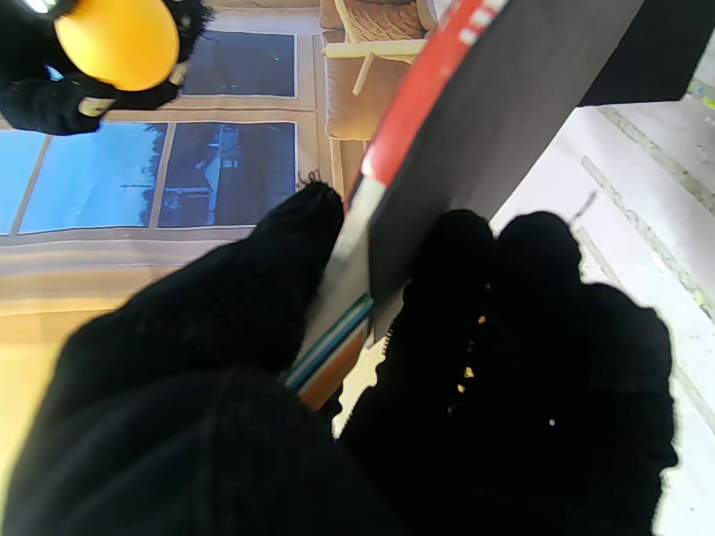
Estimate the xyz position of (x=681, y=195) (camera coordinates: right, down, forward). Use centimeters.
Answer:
(18.7, -4.2, 23.7)

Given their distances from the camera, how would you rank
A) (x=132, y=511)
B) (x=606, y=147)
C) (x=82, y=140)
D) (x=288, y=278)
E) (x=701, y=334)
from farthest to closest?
1. (x=82, y=140)
2. (x=606, y=147)
3. (x=701, y=334)
4. (x=288, y=278)
5. (x=132, y=511)

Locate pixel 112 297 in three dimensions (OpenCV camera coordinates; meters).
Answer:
(-0.331, 0.040, 0.539)

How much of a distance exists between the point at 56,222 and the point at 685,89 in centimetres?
74.4

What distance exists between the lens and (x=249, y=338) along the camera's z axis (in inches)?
2.63

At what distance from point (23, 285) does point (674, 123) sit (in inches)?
28.20

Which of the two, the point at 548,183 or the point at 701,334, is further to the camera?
the point at 548,183

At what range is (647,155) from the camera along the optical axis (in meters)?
0.260

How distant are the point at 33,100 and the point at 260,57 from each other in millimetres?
796

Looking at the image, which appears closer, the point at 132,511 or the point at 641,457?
the point at 132,511

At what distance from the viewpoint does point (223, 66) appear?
82.6 centimetres

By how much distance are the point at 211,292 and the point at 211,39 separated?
3.247ft

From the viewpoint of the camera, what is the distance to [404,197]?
0.279 ft

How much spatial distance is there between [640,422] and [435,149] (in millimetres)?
70

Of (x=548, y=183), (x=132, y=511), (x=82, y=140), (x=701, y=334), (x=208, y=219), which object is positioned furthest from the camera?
(x=82, y=140)

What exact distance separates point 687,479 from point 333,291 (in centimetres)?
28.9

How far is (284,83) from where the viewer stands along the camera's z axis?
2.658 feet

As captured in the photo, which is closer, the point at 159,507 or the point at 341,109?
the point at 159,507

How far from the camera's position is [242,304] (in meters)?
0.068

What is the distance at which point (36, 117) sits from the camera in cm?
15.3

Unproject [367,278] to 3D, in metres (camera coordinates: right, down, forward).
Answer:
(0.002, 0.002, 0.094)

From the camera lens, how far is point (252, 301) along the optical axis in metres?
0.068

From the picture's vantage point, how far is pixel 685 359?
0.787 feet
